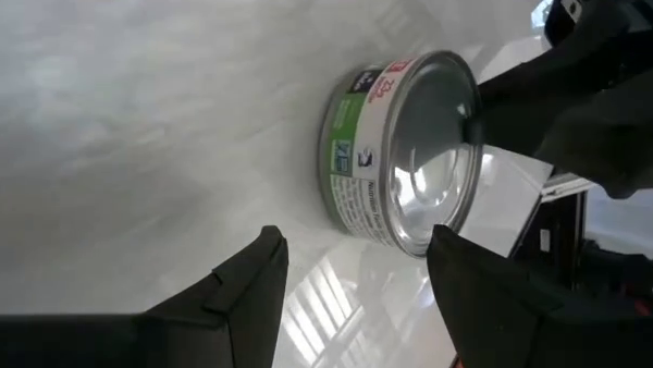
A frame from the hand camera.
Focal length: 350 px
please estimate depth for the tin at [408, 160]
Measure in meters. about 0.14 m
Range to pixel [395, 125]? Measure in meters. about 0.13 m
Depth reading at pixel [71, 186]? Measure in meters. about 0.09 m
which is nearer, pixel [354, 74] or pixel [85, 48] pixel [85, 48]
